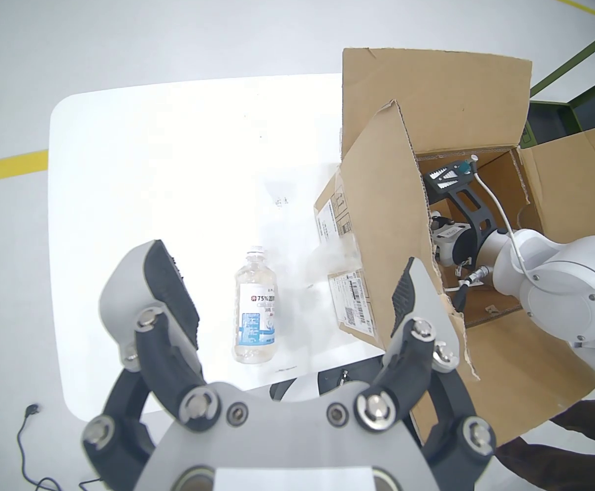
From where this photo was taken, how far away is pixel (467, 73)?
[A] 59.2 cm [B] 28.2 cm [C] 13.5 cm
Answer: B
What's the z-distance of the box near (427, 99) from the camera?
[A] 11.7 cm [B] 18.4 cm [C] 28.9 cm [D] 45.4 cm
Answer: C
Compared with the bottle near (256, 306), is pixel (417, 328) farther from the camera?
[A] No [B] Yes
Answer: A
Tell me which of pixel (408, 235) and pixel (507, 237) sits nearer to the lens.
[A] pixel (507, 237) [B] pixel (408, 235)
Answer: B
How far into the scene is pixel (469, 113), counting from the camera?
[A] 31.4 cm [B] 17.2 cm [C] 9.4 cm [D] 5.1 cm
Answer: A
